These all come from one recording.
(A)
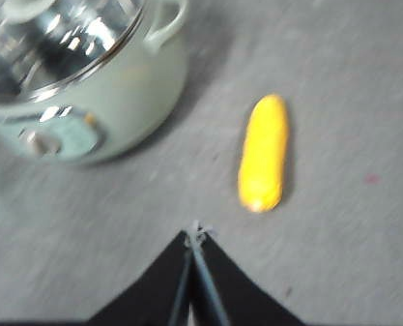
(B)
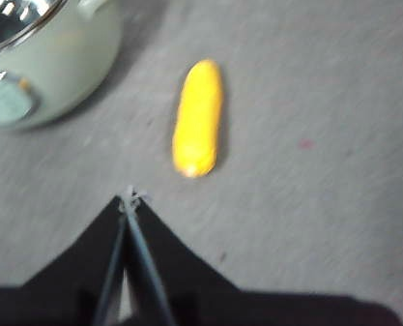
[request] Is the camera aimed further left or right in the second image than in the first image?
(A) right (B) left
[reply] (A) right
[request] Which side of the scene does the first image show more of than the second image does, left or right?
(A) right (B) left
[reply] (B) left
